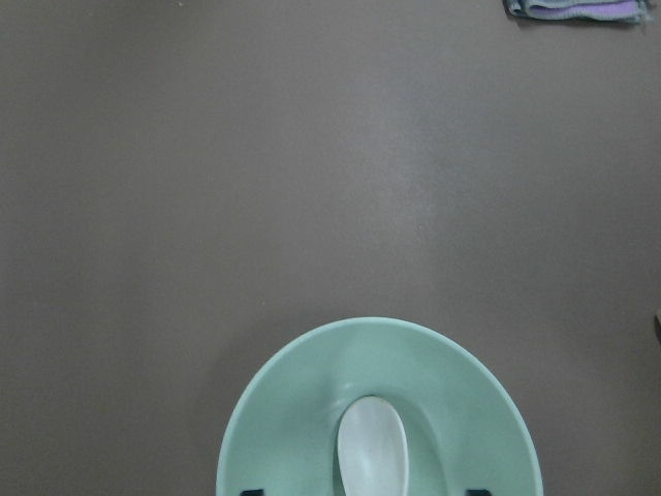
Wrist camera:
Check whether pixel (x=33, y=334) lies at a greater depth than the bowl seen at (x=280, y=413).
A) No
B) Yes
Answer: B) Yes
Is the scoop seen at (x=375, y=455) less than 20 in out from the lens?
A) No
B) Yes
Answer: B) Yes
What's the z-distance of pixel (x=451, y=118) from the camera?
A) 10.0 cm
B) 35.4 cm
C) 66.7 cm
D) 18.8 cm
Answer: B) 35.4 cm
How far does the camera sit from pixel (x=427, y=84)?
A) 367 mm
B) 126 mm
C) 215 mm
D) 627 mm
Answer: A) 367 mm
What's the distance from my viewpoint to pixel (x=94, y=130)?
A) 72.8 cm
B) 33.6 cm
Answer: B) 33.6 cm
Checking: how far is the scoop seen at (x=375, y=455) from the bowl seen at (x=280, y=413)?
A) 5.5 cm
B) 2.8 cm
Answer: A) 5.5 cm
